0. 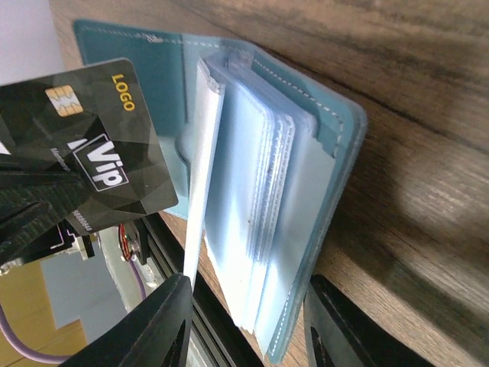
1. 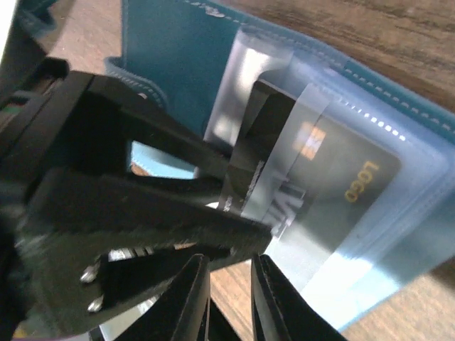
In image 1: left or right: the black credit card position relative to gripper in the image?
Right

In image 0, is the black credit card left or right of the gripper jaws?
Left

